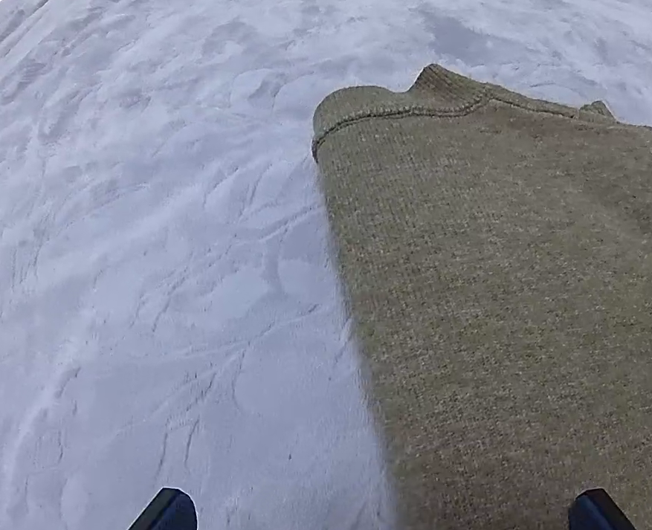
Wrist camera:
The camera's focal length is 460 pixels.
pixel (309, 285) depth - 18.8 centimetres
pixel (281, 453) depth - 15.0 centimetres
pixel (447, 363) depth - 12.4 centimetres
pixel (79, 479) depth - 15.8 centimetres
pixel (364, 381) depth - 16.1 centimetres
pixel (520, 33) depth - 26.7 centimetres
